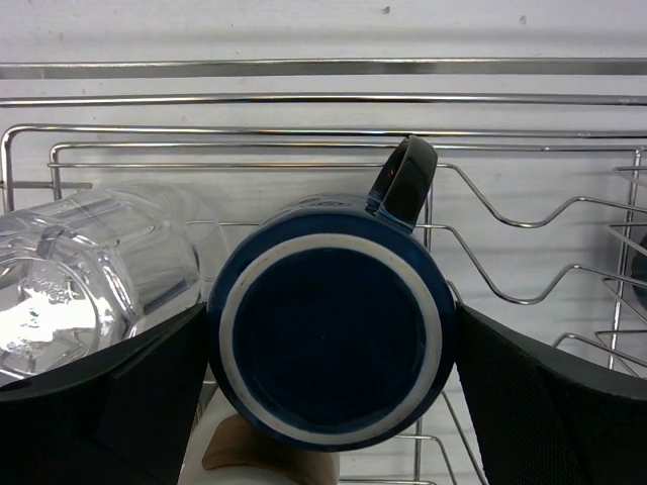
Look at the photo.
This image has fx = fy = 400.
Q: If I pad the canvas so the dish rack at (506, 141) ends up centred, which side needs the extra padding, left or right? Return JSON.
A: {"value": "right"}
Q: To blur out the part of the dish rack at (506, 141) for privacy, which half of the image should I blur, right or left? Return JSON.
A: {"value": "right"}
